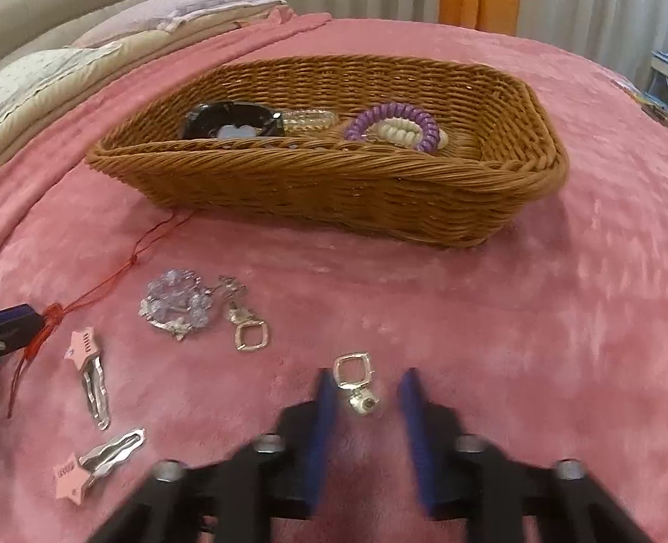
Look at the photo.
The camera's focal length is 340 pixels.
Depth-wise, of the spot at (238,87) and the spot at (294,180), the nearer is the spot at (294,180).
The spot at (346,111) lies at roughly 265mm from the camera.
In the comparison between the spot at (172,273) and the spot at (391,302), the closer to the camera is the spot at (391,302).
The range from the camera to the spot at (244,204) is 187mm.
The spot at (636,181) sits 207mm from the camera.
Measured point to point, the spot at (391,302) and the spot at (172,273) are 115mm apart.
